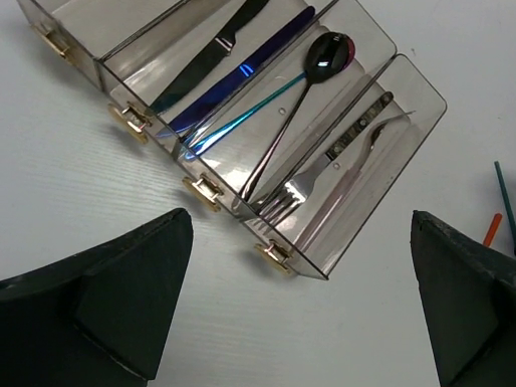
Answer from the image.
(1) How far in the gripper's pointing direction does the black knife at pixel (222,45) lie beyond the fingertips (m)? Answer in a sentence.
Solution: Depth-wise, along the approach, the black knife at pixel (222,45) lies in front of the fingers by 0.255 m.
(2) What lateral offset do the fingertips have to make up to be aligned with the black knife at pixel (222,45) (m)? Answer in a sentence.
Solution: The off-center distance of the black knife at pixel (222,45) from the gripper centerline is 0.085 m to the left.
